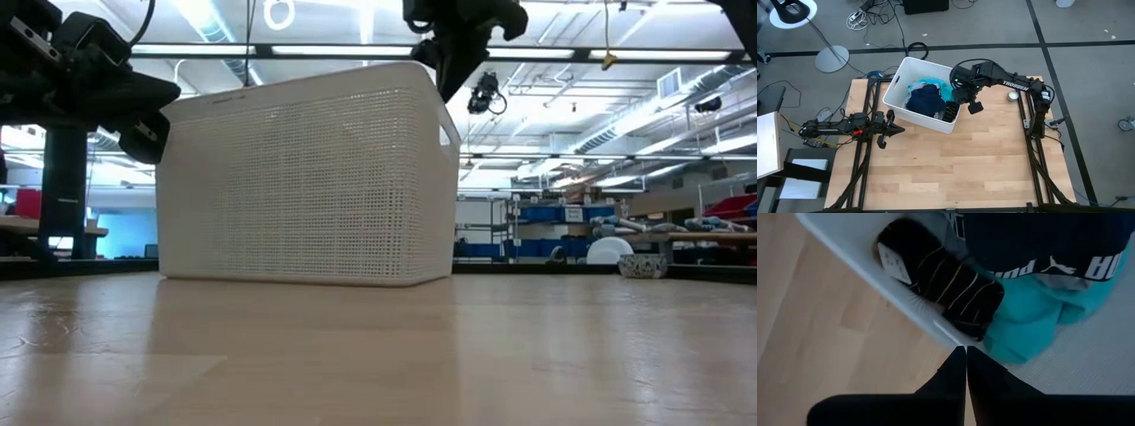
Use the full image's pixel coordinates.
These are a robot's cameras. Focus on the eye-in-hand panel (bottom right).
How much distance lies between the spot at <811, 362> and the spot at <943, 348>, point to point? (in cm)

Around 21.7 cm.

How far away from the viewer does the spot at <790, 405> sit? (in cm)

Around 30.7 cm.

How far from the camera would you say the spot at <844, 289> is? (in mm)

Around 304 mm.

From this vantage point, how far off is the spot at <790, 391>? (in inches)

Around 12.0 in.

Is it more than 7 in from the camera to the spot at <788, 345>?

Yep.

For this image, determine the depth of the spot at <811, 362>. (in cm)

Around 30.6 cm.

